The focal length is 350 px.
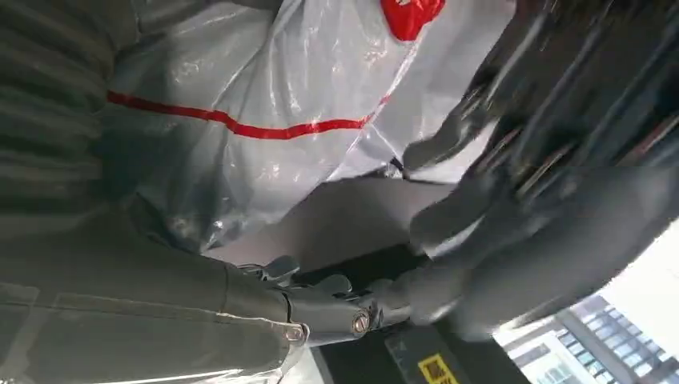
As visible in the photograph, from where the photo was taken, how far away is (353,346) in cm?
29.2
